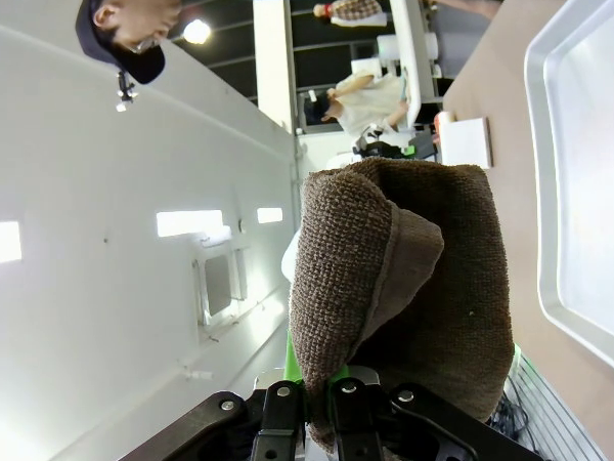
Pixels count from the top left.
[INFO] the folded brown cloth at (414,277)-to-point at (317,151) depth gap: 19.1 ft
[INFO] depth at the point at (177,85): 9.6 ft
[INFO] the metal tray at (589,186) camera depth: 1.1 ft
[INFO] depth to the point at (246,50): 18.6 ft
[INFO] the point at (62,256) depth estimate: 5.6 ft
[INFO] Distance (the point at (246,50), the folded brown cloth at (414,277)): 21.0 ft
